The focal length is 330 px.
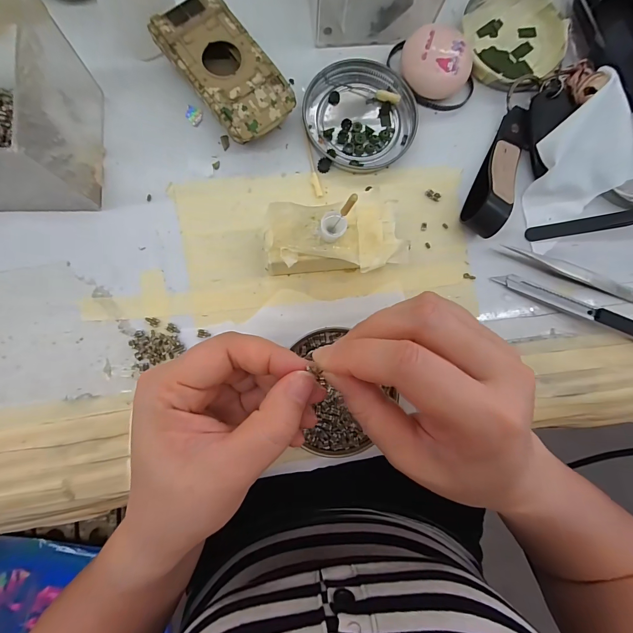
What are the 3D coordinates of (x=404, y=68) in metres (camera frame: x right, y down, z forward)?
(0.061, -0.174, 0.232)

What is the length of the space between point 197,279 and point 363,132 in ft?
0.510

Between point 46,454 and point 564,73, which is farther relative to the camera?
point 564,73

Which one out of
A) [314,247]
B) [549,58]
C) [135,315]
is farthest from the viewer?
[549,58]

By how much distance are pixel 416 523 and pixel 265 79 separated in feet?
1.222

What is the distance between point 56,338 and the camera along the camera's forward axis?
0.691 ft

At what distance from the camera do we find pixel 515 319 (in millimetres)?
235

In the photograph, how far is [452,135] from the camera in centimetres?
24.4

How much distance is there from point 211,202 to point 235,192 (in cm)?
1.8

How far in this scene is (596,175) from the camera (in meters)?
0.237

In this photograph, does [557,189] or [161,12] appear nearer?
[161,12]

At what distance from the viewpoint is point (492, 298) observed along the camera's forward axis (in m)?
0.234

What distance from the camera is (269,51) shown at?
23.7 centimetres

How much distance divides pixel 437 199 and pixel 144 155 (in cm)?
20.6

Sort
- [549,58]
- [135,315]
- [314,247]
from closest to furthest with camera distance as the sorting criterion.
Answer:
[314,247], [135,315], [549,58]

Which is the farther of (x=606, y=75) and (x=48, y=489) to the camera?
(x=606, y=75)

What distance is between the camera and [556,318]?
0.236m

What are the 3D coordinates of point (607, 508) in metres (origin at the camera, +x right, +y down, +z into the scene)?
(0.213, 0.141, 0.242)

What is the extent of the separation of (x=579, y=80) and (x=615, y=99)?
27mm

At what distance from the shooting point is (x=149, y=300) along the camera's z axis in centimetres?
21.8

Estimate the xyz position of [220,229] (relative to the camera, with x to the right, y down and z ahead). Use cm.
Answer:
(-6.6, -5.9, 22.5)

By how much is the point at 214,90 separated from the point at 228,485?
0.226m

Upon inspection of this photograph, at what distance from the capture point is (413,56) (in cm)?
22.5
